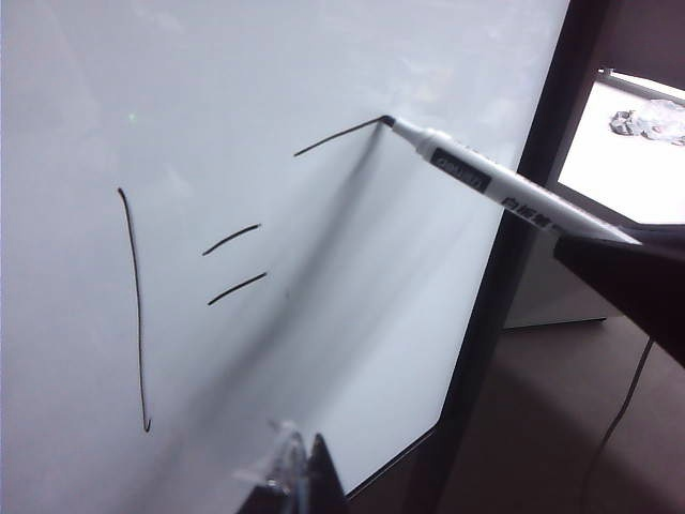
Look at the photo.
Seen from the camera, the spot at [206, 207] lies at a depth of 7.6 in.
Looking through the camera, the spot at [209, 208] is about 7.6 in away.
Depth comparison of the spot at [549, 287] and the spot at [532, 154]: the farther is the spot at [549, 287].
